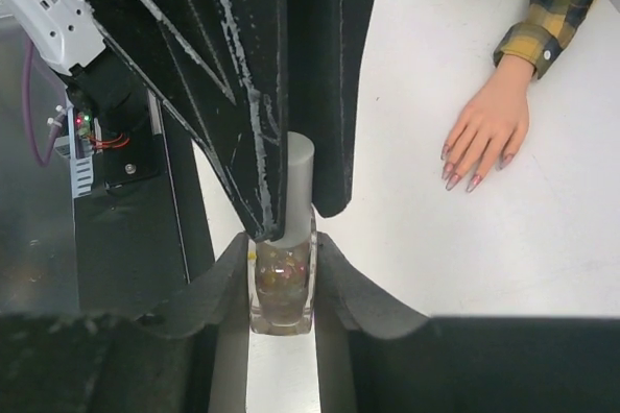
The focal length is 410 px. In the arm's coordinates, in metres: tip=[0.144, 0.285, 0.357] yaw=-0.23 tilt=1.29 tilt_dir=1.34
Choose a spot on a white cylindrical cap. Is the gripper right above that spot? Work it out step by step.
White cylindrical cap: pixel (301, 147)
Where the gripper would land: (283, 241)
Gap right in the image: about 0.005 m
Gap up in the image: about 0.009 m
Image right, in the arm's axes = (cos(yaw), sin(yaw)) = (cos(-0.23), sin(-0.23)) = (0.974, -0.228)
Image up, in the arm's axes = (-sin(yaw), cos(yaw)) = (0.228, 0.974)
Move = gap right * image right + gap up * image up = 0.005 * (0.974, -0.228) + 0.009 * (0.228, 0.974) = (0.007, 0.008) m
Target = tip + move = (0.144, 0.285) + (0.007, 0.008) = (0.151, 0.293) m
Distance to move = sqrt(0.007^2 + 0.008^2) = 0.011 m
Lined up (within 0.02 m)? 0.011 < 0.02, so yes
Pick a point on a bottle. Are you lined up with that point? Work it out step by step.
Bottle: pixel (282, 266)
Where the gripper would land: (283, 241)
Gap right in the image: about 0.000 m
Gap up in the image: about -0.015 m
Image right, in the arm's axes = (cos(yaw), sin(yaw)) = (cos(-0.23), sin(-0.23)) = (0.974, -0.228)
Image up, in the arm's axes = (-sin(yaw), cos(yaw)) = (0.228, 0.974)
Move = gap right * image right + gap up * image up = 0.000 * (0.974, -0.228) + (-0.015) * (0.228, 0.974) = (-0.003, -0.015) m
Target = tip + move = (0.144, 0.285) + (-0.003, -0.015) = (0.141, 0.270) m
Distance to move = sqrt((-0.003)^2 + (-0.015)^2) = 0.015 m
Lined up (within 0.02 m)? 0.015 < 0.02, so yes
